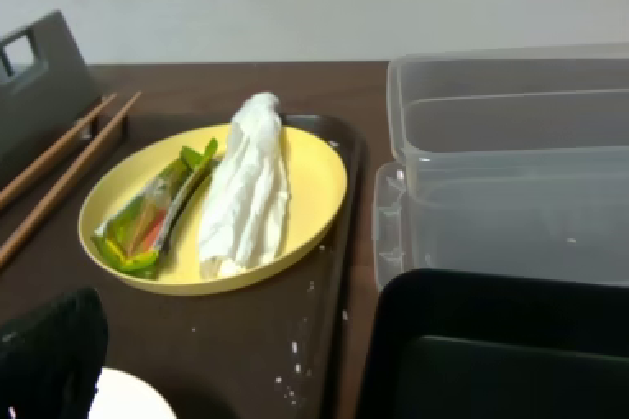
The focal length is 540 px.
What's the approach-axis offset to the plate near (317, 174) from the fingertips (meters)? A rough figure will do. 0.28 m more.
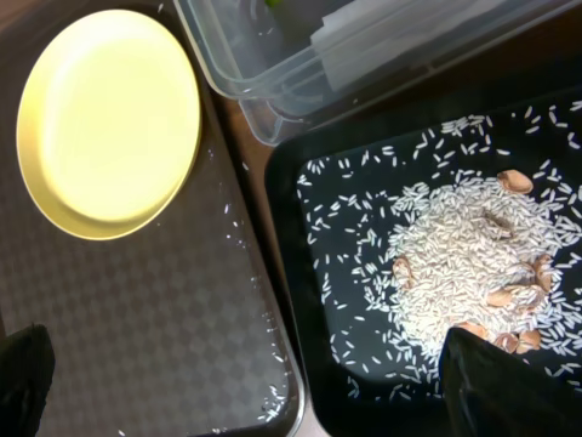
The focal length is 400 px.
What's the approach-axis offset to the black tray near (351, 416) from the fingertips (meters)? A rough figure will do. 0.11 m more.
